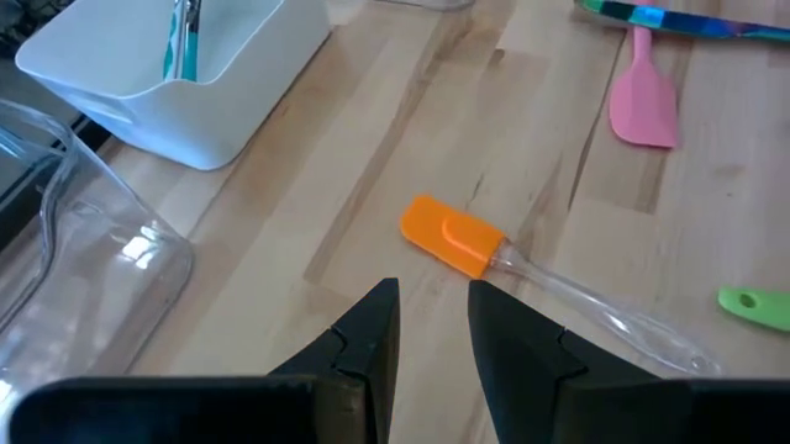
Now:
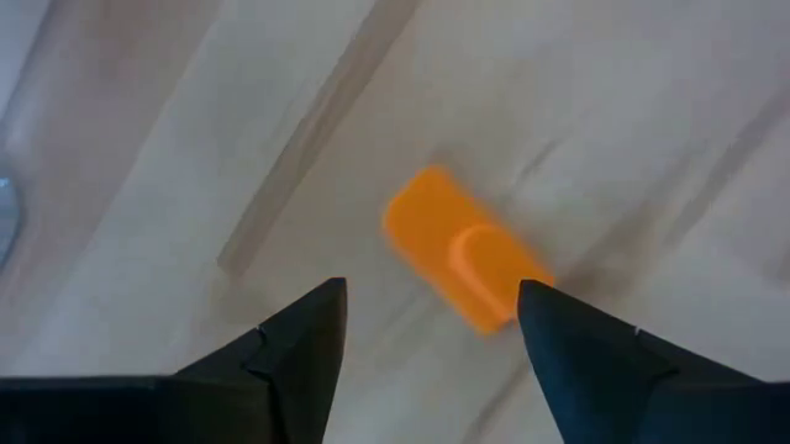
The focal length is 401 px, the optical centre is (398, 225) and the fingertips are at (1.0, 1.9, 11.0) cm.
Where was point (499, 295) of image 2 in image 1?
[477, 250]
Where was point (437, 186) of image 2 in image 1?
[427, 203]
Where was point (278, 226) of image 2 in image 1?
[340, 247]
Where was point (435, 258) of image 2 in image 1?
[434, 238]
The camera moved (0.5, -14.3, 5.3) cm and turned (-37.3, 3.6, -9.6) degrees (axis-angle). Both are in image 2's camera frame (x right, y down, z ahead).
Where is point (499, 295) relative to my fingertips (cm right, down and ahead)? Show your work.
Same point in image 1: (477, 250)
Lens distortion: small
Without the rotation = (477, 250) rotated by (37.3, -3.6, 9.6) degrees = (481, -25)
Parallax in y = -25 - 295 = -320 px
Pixels from centre = -25 - 225 = -250 px
Depth = (focal length * move down - pixels from centre * move ahead) / parallax = (401 * (-14.3) - (-250) * 5.3) / (-320) = (-5734.3 - (-1325)) / (-320) = -4409.3 / (-320) = 13.8 cm
Right of the camera = (x - centre x) * depth / focal length = (499 - 398) * 13.8 / 401 = 3.5 cm
Down from the camera = (y - centre y) * depth / focal length = (295 - 225) * 13.8 / 401 = 2.4 cm
Offset = (right, down, depth) - fingertips = (3.5, 2.4, 13.8) - (1.0, 1.9, 11.0) = (2.5, 0.5, 2.8) cm
Would the fingertips close on that exact spot? no
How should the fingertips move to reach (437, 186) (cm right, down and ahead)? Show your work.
Same point in image 1: (427, 203)
Lens distortion: small
Without the rotation = (427, 203) rotated by (37.3, -3.6, 9.6) degrees = (437, -109)
Parallax in y = -109 - 186 = -295 px
Pixels from centre = -109 - 225 = -334 px
Depth = (focal length * move down - pixels from centre * move ahead) / parallax = (401 * (-14.3) - (-334) * 5.3) / (-295) = (-5734.3 - (-1770.2)) / (-295) = -3964.1 / (-295) = 13.4 cm
Right of the camera = (x - centre x) * depth / focal length = (437 - 398) * 13.4 / 401 = 1.3 cm
Down from the camera = (y - centre y) * depth / focal length = (186 - 225) * 13.4 / 401 = -1.3 cm
Offset = (right, down, depth) - fingertips = (1.3, -1.3, 13.4) - (1.0, 1.9, 11.0) = (0.3, -3.2, 2.4) cm
Would the fingertips close on that exact spot? no
